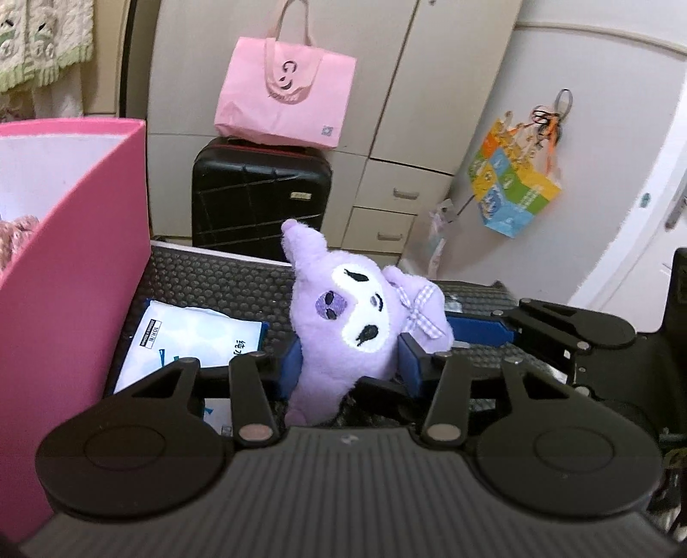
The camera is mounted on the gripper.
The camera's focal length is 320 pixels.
Find the real distance, not the image one, between the tall pink box at pixel (73, 257) and the white packet at pixel (193, 339).
A) 14.7 inches
B) 3.5 inches
C) 7.1 inches
B)
Could you estimate how far the black suitcase at pixel (258, 197) is from the camera?
A) 29.5 inches
B) 7.8 inches
C) 15.1 inches
D) 57.3 inches
A)
Depth estimate for the spot at pixel (495, 102), please.
A) 69.9 inches
B) 35.6 inches
B)
how far behind the white packet at pixel (193, 339), depth-wise, is the pink tote at pixel (284, 103)?
A) 20.7 inches
B) 6.3 inches
C) 11.4 inches
A)
Which lies at a shorter distance from the camera: the black bumpy mat at pixel (223, 283) or the tall pink box at pixel (73, 257)?
A) the black bumpy mat
B) the tall pink box
B)
Could you check which is nearer to the camera, the spot at pixel (389, 255) or the spot at pixel (104, 235)?
A) the spot at pixel (389, 255)
B) the spot at pixel (104, 235)
B)
Range to the purple plush at pixel (344, 317)?
A) 6.0 inches
B) 3.1 inches
A)
